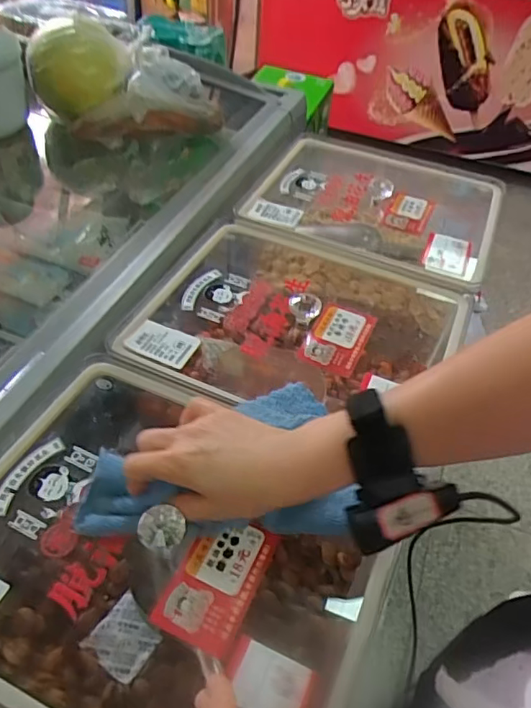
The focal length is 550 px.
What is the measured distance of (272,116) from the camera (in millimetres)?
1026

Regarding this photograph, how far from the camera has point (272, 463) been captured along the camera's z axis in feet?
1.126

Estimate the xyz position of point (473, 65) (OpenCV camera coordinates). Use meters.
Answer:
(0.927, -1.286, 2.449)

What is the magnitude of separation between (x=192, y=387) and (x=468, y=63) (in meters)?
2.591

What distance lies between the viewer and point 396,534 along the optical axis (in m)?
0.339

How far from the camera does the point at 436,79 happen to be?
2.548 m

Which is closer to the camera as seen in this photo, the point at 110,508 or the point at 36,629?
the point at 110,508

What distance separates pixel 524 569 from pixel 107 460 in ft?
4.109

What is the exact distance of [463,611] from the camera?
3.972 feet

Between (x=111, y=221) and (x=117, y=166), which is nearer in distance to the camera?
(x=111, y=221)

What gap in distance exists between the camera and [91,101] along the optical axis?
0.855 meters

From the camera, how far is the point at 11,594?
439 mm

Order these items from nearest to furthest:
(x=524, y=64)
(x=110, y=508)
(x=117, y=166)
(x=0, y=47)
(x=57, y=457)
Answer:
(x=110, y=508), (x=57, y=457), (x=0, y=47), (x=117, y=166), (x=524, y=64)

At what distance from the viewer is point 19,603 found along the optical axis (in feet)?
1.437

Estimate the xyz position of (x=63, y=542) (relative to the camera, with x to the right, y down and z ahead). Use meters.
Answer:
(-0.138, 0.129, 0.377)

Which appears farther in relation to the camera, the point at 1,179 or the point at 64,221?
the point at 1,179

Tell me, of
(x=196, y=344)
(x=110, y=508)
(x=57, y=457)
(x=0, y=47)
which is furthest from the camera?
(x=0, y=47)

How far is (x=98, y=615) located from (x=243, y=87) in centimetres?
100.2

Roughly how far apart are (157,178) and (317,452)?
0.916m

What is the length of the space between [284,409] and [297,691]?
0.675ft

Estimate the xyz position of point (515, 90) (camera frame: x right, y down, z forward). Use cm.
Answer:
(110.2, -116.3, 242.6)

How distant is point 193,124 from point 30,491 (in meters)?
0.686

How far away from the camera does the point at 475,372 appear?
0.304m
